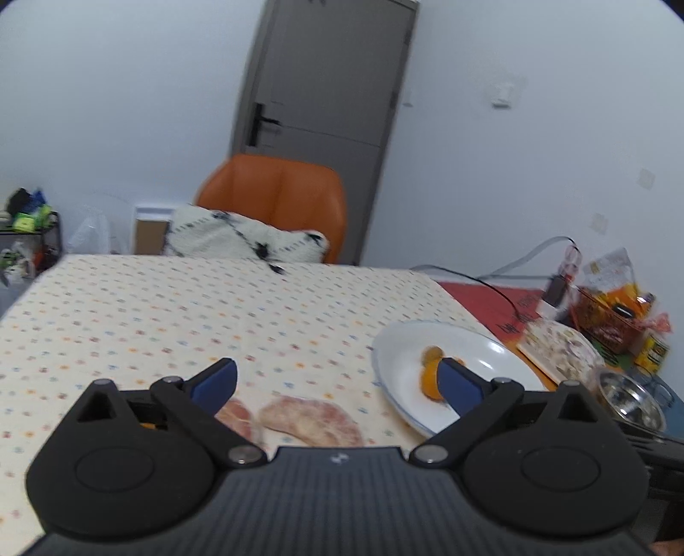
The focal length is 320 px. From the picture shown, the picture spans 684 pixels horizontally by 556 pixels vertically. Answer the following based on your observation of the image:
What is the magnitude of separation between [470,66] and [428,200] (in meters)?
0.677

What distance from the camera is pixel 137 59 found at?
1.050 m

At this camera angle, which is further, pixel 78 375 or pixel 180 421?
pixel 78 375

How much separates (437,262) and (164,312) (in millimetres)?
1184

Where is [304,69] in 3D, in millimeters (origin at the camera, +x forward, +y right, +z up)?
(1380, -179, 1130)

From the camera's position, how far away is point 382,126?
5.458 feet

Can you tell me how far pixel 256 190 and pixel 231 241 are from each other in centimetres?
21.0

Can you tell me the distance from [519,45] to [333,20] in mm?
1005

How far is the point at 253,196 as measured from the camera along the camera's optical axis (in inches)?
36.70

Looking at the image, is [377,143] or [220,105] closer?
[220,105]

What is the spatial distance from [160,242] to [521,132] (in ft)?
5.440

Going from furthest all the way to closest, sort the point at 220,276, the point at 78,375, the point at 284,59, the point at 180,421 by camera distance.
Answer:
the point at 284,59
the point at 220,276
the point at 78,375
the point at 180,421

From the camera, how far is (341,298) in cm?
47.7

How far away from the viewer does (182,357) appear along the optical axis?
0.283 meters

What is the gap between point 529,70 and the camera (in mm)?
793

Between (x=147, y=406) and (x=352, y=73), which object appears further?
(x=352, y=73)

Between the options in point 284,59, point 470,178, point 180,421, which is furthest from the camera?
point 284,59

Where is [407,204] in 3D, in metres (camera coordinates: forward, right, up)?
(1.548, 0.345, 0.410)

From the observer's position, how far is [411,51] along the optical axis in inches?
57.15

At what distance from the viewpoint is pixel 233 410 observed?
0.220 meters

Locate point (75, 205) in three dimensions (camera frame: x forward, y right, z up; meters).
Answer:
(1.251, -1.432, 0.436)

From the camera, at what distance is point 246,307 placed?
397mm

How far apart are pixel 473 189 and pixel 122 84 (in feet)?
5.712
